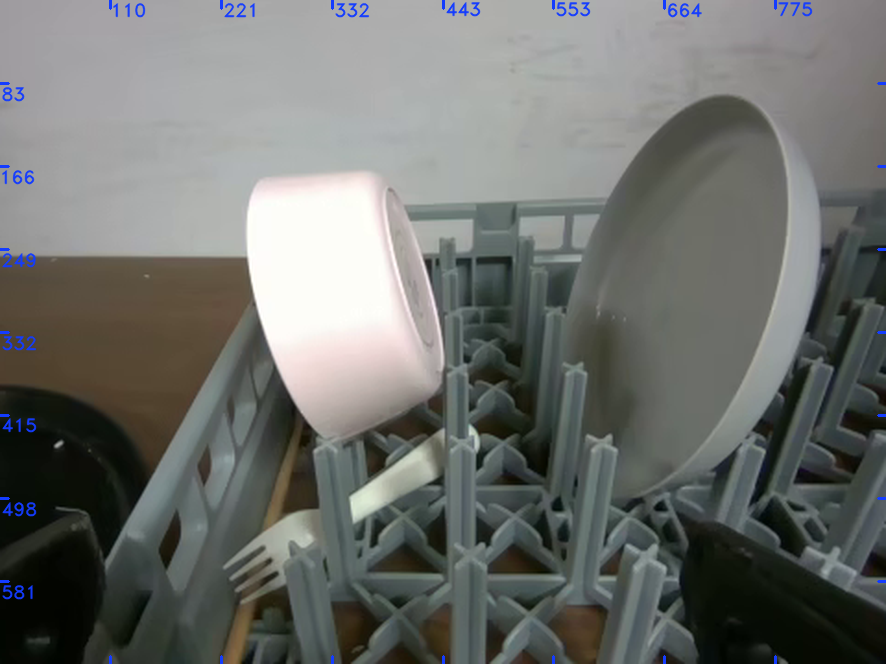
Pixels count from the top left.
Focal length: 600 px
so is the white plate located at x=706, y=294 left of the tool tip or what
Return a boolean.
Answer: False
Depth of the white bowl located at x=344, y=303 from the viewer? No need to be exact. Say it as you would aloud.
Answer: Two hundred fifteen millimetres
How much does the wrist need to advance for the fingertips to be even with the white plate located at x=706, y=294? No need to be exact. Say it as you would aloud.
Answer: One hundred fifty-nine millimetres
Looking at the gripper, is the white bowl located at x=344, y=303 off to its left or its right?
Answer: Left
